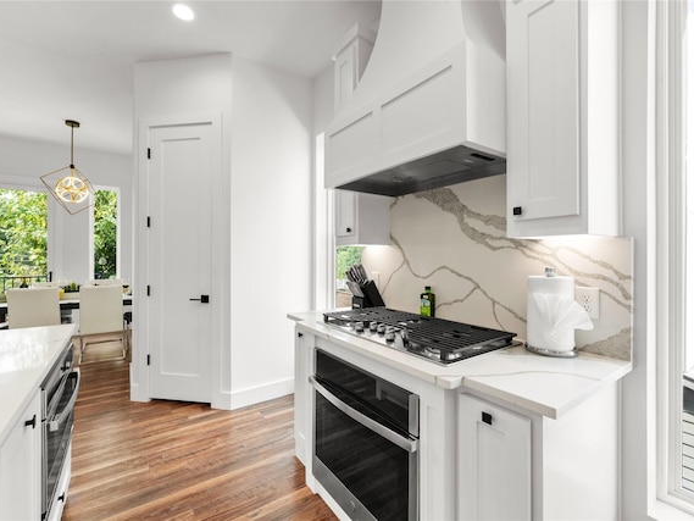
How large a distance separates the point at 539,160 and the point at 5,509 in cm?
194

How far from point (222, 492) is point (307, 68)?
324 cm

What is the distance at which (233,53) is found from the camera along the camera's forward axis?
2.95 metres

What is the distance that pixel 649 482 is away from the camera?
130 cm

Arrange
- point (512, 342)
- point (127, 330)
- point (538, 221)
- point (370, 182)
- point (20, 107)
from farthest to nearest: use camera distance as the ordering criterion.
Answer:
1. point (127, 330)
2. point (20, 107)
3. point (370, 182)
4. point (512, 342)
5. point (538, 221)

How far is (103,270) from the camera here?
570cm

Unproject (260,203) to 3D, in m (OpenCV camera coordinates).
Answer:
(-0.76, -0.50, 3.13)

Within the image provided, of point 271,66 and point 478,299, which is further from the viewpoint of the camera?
point 271,66

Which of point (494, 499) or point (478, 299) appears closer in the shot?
point (494, 499)

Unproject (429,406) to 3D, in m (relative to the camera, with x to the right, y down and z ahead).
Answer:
(0.28, 0.49, 1.20)

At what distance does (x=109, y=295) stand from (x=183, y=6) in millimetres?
3190

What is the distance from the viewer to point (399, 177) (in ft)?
6.26

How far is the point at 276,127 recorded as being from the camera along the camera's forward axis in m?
3.22

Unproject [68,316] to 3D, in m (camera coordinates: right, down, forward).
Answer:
(-3.55, 0.72, 4.55)

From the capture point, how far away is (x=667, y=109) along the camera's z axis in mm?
1330

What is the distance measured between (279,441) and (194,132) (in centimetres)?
251

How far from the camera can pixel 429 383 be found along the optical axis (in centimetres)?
119

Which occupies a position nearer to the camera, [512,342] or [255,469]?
[512,342]

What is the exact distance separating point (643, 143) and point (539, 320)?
734 mm

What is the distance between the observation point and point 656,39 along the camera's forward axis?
134 cm

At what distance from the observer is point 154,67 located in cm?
305

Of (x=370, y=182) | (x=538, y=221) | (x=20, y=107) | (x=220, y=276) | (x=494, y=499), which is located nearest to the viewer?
(x=494, y=499)

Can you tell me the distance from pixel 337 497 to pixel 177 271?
87.3 inches
